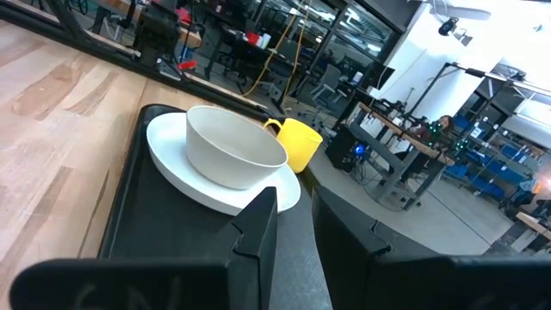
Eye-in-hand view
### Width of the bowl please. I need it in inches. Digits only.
5.3

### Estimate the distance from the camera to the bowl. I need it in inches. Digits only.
19.5

